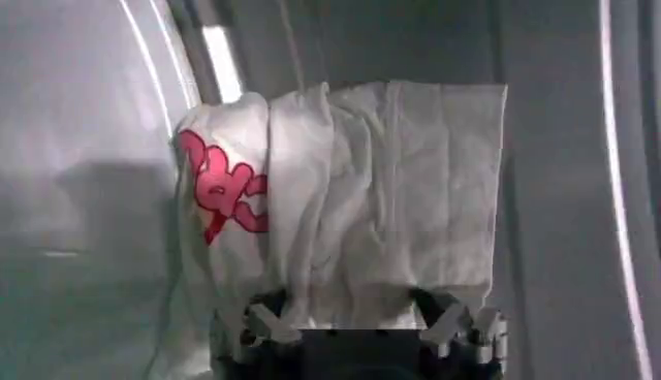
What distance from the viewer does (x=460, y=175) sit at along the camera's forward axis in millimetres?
219

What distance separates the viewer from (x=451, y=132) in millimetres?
220

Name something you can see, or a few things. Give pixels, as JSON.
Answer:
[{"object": "clothes", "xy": [351, 208]}]
